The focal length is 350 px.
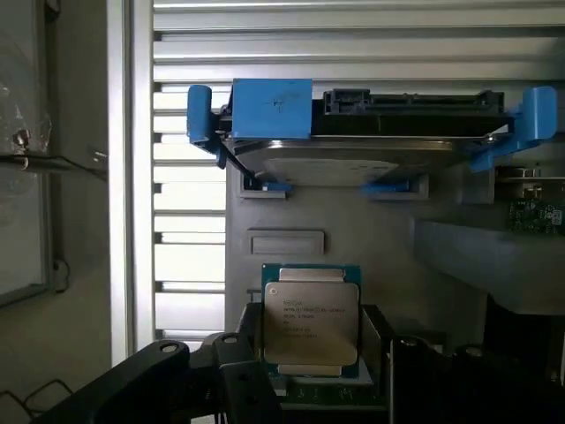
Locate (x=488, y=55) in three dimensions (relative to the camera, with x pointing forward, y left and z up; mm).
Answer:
(263, -158, 123)

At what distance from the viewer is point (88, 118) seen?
1.096m

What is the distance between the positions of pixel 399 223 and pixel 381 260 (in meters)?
0.031

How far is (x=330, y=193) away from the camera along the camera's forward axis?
265mm

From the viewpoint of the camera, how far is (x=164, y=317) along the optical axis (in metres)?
0.282

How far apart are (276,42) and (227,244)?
162 mm

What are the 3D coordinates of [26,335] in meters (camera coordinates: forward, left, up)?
(1.153, 0.855, -0.400)

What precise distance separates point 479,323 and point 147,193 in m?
0.275

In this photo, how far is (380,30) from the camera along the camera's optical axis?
266 mm

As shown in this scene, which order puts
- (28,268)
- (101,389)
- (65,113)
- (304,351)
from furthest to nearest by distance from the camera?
1. (65,113)
2. (28,268)
3. (304,351)
4. (101,389)

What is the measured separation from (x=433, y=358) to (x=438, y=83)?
234 millimetres

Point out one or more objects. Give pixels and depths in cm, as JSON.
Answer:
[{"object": "cpu", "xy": [311, 322], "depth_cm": 13.8}]

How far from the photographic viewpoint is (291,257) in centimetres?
25.8

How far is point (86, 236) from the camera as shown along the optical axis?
112.6 cm

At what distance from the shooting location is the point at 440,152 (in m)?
0.127

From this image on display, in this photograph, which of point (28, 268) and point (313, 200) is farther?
point (28, 268)

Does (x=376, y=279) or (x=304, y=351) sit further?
(x=376, y=279)

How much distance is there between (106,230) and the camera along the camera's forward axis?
44.19 inches
